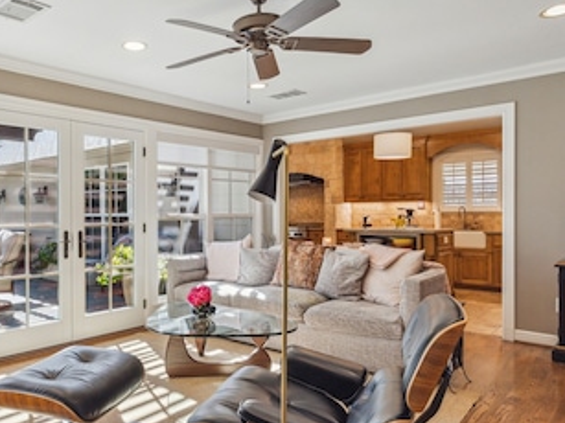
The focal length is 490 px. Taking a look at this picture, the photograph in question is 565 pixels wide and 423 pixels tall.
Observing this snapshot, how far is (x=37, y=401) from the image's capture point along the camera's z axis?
6.83 ft

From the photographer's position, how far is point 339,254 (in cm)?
460

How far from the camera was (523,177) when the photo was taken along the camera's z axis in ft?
16.0

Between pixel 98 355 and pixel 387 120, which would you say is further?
pixel 387 120

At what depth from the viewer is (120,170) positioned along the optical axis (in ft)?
15.0

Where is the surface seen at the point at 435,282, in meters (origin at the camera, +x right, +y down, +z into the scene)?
(1.13, 0.55, 4.16)

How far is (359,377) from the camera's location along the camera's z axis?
2445 millimetres

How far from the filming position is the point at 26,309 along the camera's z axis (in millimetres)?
3779

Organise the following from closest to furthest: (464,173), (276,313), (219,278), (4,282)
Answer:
(4,282) < (276,313) < (219,278) < (464,173)

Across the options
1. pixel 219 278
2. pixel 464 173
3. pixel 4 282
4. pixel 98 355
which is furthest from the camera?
pixel 464 173

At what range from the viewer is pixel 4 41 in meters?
3.23

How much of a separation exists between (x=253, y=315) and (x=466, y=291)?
5.31 metres

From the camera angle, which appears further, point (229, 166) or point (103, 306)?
point (229, 166)

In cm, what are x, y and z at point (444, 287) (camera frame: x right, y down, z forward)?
(125, 62, 437)

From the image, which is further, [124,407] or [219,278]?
[219,278]

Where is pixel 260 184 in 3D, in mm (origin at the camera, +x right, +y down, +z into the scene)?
(-89, -90, 1679)

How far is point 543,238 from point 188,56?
135 inches

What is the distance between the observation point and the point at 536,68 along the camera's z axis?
476 centimetres

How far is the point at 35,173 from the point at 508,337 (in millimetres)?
4425

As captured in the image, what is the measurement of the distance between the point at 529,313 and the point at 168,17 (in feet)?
13.1

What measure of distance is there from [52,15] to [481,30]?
9.54ft

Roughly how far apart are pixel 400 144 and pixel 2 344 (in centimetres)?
476

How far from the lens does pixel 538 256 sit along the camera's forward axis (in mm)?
4848
